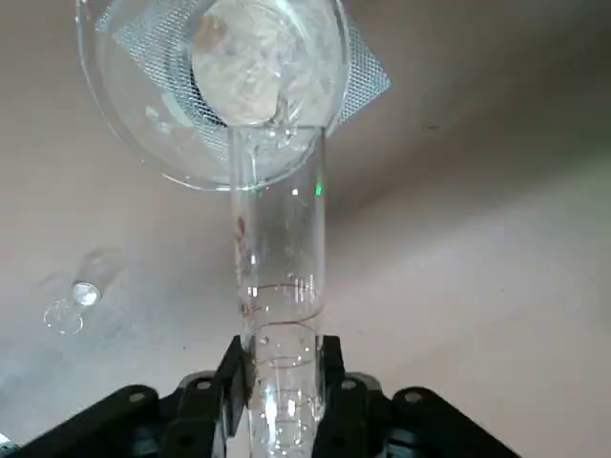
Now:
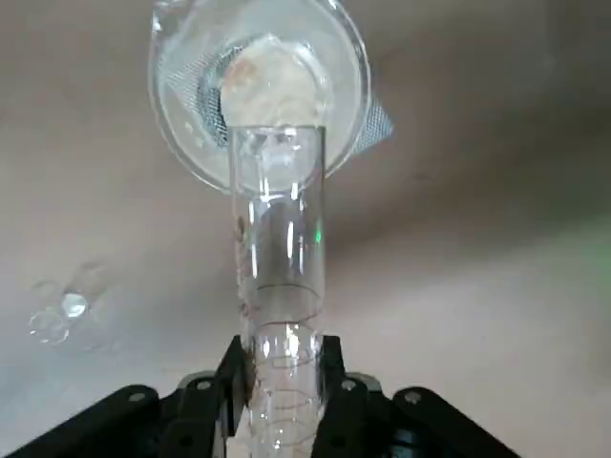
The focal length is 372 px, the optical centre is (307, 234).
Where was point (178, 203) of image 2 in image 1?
[171, 183]
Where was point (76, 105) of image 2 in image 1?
[48, 89]
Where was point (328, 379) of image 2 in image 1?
on the gripper
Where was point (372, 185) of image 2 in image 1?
[374, 143]
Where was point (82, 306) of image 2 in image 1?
[93, 295]
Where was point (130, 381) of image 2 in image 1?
[151, 362]
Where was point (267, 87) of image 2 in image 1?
[242, 48]
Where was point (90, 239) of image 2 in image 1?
[88, 229]
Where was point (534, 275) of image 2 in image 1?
[554, 222]
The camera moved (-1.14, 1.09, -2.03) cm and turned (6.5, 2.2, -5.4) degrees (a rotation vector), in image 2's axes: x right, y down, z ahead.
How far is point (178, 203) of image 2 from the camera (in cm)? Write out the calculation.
Match in image 1: (171, 183)
Lens distortion: small
With the camera's turn undone = (171, 183) rotated by (-6.5, -2.2, 5.4) degrees = (160, 212)
Parallax in x = 160 - 178 = -18 px
Pixels from centre = 160 - 307 = -147 px
Depth = (focal length × move right - pixels from centre × move ahead) / parallax = (372 × (-1.14) - (-147) × (-2.03)) / (-18) = (-424.08 - 298.41) / (-18) = -722.49 / (-18) = 40.1 cm
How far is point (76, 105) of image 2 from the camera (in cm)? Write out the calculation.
Match in image 1: (48, 89)
Lens distortion: small
With the camera's turn undone = (48, 89) rotated by (-6.5, -2.2, 5.4) degrees = (50, 109)
Parallax in x = 50 - 76 = -26 px
Pixels from centre = 50 - 307 = -257 px
Depth = (focal length × move right - pixels from centre × move ahead) / parallax = (372 × (-1.14) - (-257) × (-2.03)) / (-26) = (-424.08 - 521.71) / (-26) = -945.79 / (-26) = 36.4 cm
